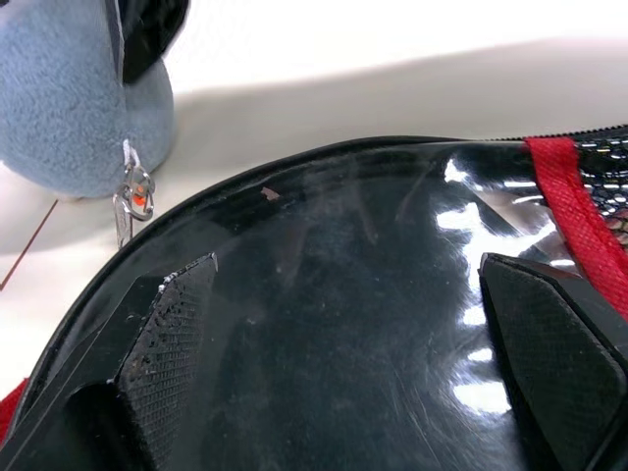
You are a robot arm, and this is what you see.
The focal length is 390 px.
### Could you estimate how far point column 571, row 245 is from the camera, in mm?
107

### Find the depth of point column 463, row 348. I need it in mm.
96

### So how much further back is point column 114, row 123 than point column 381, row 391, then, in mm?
56

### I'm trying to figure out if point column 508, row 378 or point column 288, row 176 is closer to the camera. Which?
point column 508, row 378

